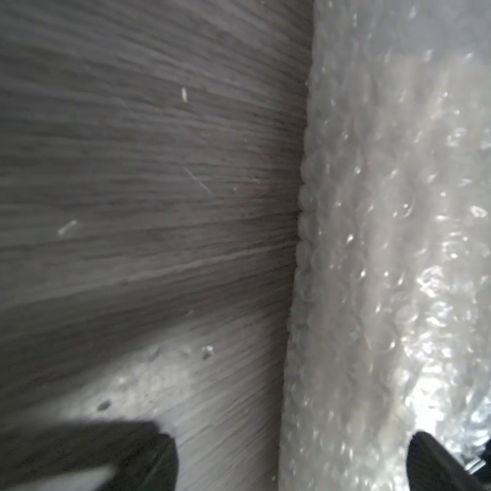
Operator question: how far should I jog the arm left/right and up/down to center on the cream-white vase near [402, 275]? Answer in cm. right by 3.4; up by 4.8
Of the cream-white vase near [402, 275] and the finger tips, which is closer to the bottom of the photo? the finger tips
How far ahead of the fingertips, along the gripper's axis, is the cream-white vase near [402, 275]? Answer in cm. 1.7
